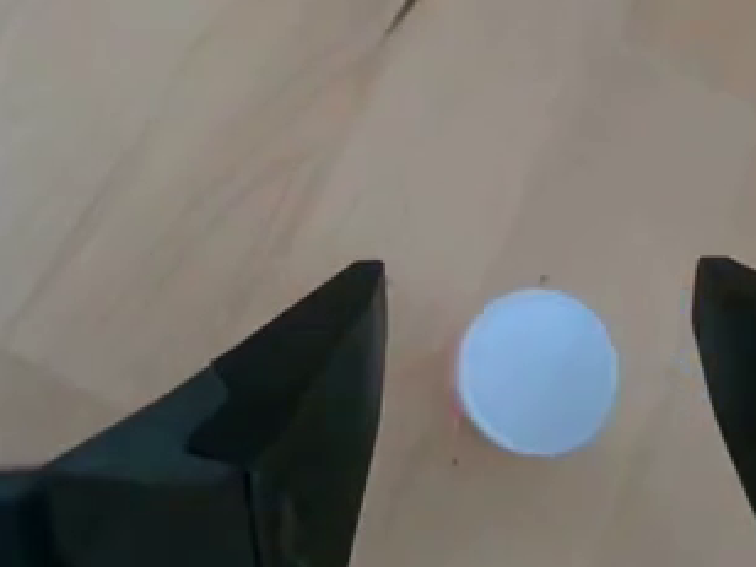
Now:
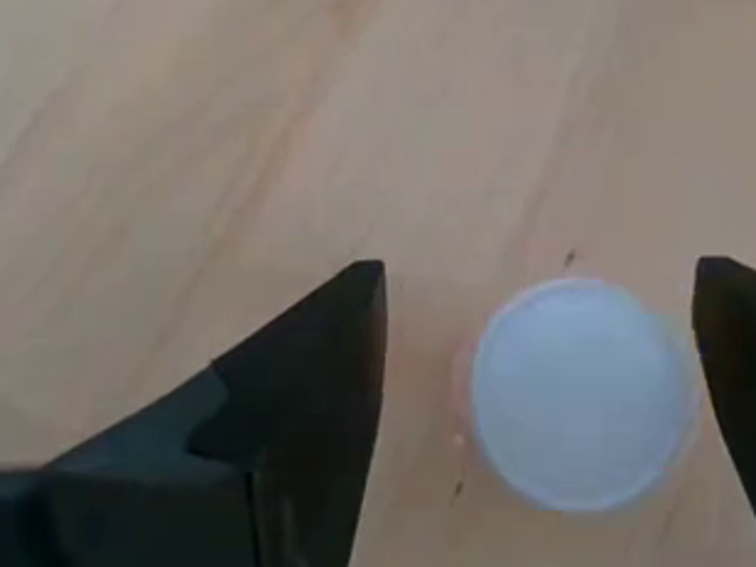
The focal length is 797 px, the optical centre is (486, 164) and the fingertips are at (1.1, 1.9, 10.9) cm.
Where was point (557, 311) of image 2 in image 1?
[522, 312]
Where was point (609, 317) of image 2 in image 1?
[564, 317]
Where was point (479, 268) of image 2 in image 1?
[468, 283]
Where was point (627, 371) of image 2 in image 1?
[580, 360]
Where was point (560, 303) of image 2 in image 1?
[525, 306]
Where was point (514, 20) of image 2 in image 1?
[495, 85]
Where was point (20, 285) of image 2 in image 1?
[105, 302]
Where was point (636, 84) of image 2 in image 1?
[594, 136]
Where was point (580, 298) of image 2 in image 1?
[541, 302]
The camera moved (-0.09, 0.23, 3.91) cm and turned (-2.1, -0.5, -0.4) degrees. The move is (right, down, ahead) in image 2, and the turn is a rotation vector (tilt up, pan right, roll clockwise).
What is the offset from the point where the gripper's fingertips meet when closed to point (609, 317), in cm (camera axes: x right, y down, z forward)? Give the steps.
Match in image 1: (564, 317)
Lens distortion: small
With the camera's turn undone = (564, 317) rotated by (2.1, 0.5, 0.4) degrees = (570, 288)
Disparity in x = 570 − 609 = -39 px
Pixels from centre = 570 − 486 = 84 px
Depth = (focal length × move right − pixels from centre × move ahead) / disparity = (797 × (-0.09) − 84 × 3.91) / (-39) = (-71.73 − 328.44) / (-39) = -400.17 / (-39) = 10.3 cm
Right of the camera = (x − centre x) × depth / focal length = (609 − 486) × 10.3 / 797 = 1.6 cm
Down from the camera = (y − centre y) × depth / focal length = (317 − 164) × 10.3 / 797 = 2.0 cm
From the fingertips = (right, down, depth) − fingertips = (1.6, 2.0, 10.3) − (1.1, 1.9, 10.9) = (0.5, 0.1, -0.6) cm
Between the fingers? yes
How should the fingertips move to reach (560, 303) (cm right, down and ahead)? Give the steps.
Match in image 1: (525, 306)
Lens distortion: small
With the camera's turn undone = (525, 306) rotated by (2.1, 0.5, 0.4) degrees = (531, 276)
Disparity in x = 531 − 560 = -29 px
Pixels from centre = 531 − 486 = 45 px
Depth = (focal length × move right − pixels from centre × move ahead) / disparity = (797 × (-0.09) − 45 × 3.91) / (-29) = (-71.73 − 175.95) / (-29) = -247.68 / (-29) = 8.5 cm
Right of the camera = (x − centre x) × depth / focal length = (560 − 486) × 8.5 / 797 = 0.8 cm
Down from the camera = (y − centre y) × depth / focal length = (303 − 164) × 8.5 / 797 = 1.5 cm
From the fingertips = (right, down, depth) − fingertips = (0.8, 1.5, 8.5) − (1.1, 1.9, 10.9) = (-0.3, -0.4, -2.4) cm
Between the fingers? maybe
